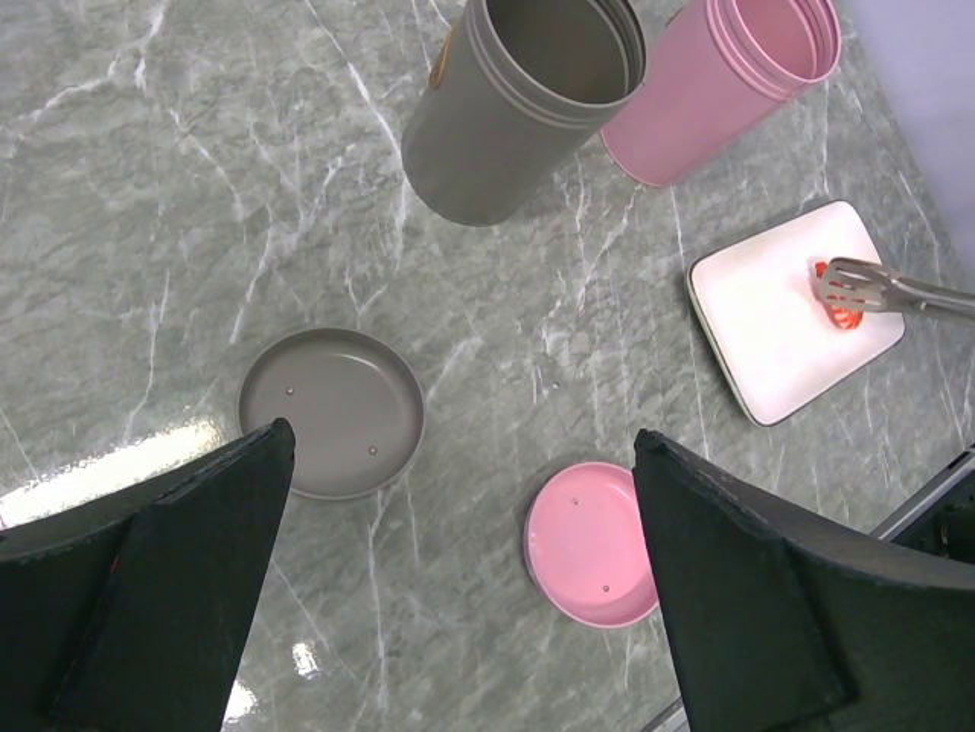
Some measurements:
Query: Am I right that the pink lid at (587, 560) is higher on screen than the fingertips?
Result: No.
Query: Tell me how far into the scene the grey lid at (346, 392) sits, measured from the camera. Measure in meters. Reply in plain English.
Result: Its depth is about 0.388 meters.
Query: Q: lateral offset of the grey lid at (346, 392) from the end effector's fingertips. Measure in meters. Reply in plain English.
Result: 0.086 meters left or so.
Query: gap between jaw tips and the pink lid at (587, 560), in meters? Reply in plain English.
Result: 0.313 meters away.
